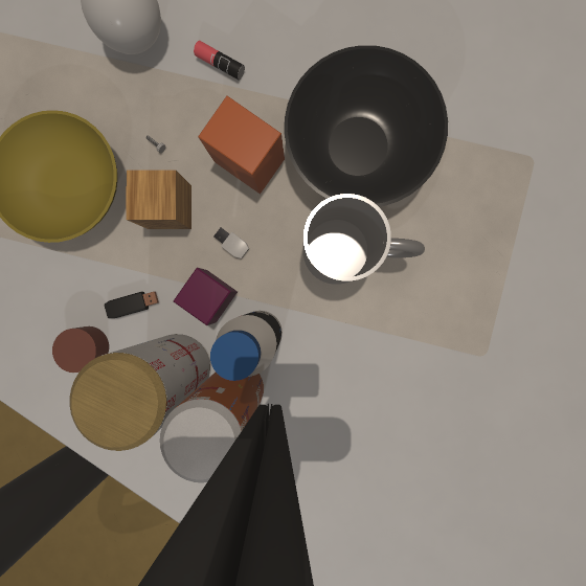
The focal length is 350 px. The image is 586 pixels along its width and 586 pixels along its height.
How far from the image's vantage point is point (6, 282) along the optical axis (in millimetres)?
360

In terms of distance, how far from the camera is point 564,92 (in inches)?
13.68

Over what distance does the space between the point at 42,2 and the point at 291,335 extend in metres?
0.425

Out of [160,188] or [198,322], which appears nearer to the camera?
[160,188]

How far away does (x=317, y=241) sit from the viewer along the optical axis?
0.348 m

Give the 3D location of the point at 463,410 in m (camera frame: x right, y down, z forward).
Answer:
(0.168, 0.116, 0.348)

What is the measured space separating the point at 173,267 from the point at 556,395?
0.400 m

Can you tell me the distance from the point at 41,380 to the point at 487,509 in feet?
1.523

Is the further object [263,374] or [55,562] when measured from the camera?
[55,562]

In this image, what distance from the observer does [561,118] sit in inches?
13.67

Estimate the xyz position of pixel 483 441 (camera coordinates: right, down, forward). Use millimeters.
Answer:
(188, 146, 347)

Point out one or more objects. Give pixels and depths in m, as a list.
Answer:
- can (208, 425): 0.219 m
- USB stick (231, 243): 0.347 m
- mug (351, 240): 0.347 m
- block (205, 296): 0.316 m
- bottle (243, 346): 0.217 m

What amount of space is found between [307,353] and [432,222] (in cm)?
18.0

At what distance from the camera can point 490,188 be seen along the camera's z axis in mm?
348

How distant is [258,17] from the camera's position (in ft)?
1.165

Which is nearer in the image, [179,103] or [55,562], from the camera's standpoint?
[179,103]

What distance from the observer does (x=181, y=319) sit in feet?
1.165

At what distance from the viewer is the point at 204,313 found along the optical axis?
0.316 metres
